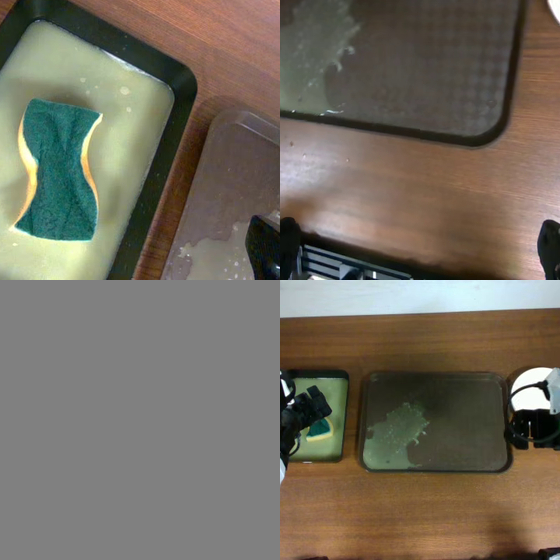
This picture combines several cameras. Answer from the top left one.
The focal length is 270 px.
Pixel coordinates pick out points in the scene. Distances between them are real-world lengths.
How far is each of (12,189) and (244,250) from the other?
9.71 inches

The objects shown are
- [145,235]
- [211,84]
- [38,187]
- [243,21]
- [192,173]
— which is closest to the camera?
[38,187]

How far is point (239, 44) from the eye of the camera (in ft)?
1.205

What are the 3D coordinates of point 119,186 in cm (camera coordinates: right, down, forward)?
(-2.0, 4.5, 26.8)

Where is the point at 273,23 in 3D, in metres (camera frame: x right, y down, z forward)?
(0.187, -0.165, 0.398)

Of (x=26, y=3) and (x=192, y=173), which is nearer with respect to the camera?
(x=26, y=3)

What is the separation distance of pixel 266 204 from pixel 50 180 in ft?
0.806

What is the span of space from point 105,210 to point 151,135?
0.090 metres

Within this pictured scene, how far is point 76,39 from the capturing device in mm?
284

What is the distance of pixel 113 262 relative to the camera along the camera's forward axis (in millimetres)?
251

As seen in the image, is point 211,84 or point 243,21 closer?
point 211,84

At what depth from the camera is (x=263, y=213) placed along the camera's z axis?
0.323 m

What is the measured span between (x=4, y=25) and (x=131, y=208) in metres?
0.204

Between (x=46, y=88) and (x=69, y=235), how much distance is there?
14.0cm

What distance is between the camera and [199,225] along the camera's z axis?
291 mm

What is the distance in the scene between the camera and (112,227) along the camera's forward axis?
258mm

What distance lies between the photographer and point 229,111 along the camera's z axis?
333 millimetres

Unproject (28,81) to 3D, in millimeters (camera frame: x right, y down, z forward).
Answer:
(-109, -57, 256)

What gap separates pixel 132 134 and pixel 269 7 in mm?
291

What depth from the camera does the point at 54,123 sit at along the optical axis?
225 millimetres

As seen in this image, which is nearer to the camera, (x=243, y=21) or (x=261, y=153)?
(x=261, y=153)

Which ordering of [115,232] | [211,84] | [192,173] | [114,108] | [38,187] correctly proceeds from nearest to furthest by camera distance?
1. [38,187]
2. [115,232]
3. [114,108]
4. [192,173]
5. [211,84]

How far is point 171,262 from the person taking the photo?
0.273 m
